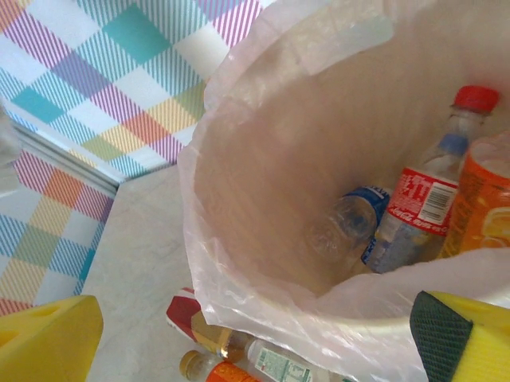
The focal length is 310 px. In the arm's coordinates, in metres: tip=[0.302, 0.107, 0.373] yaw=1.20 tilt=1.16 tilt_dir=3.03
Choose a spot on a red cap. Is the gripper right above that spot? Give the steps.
Red cap: at (479, 99)
Spot straight below the gripper: (331, 345)
Error right in the image ≈ 0.126 m
Error up in the image ≈ 0.186 m
Image right, in the arm's axes = (cos(yaw), sin(yaw)) = (cos(1.20), sin(1.20)) = (0.362, 0.932)
Image up, in the arm's axes = (-sin(yaw), cos(yaw)) = (-0.932, 0.362)
Move = error right × image right + error up × image up = 0.126 × (0.362, 0.932) + 0.186 × (-0.932, 0.362) = (-0.128, 0.185) m
Target = tip + move = (0.302, 0.107) + (-0.128, 0.185) = (0.174, 0.292) m
Length of the move = √((-0.128)² + 0.185²) = 0.225 m
Lined up (within 0.02 m)? 0.225 ≥ 0.02, so no
